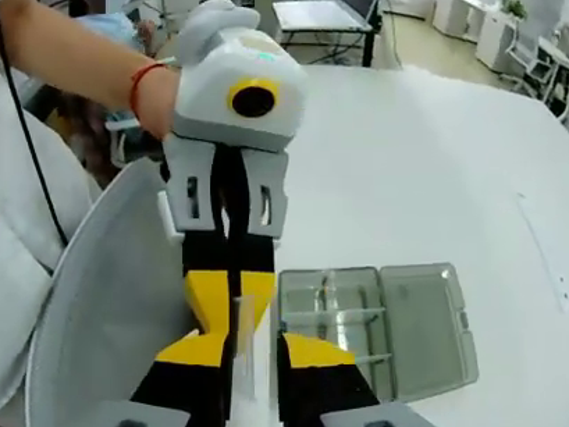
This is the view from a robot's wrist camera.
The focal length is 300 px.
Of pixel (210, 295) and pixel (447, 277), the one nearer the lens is pixel (210, 295).
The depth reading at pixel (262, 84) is 135 millimeters.
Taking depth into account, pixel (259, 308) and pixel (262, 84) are 116 millimeters apart.
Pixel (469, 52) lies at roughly 3080 millimeters from the camera.
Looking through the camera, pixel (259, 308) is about 152 millimeters away.
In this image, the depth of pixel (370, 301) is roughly 335 millimeters.
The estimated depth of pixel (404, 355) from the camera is 279 millimeters.
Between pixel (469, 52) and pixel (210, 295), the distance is 4590 millimeters.
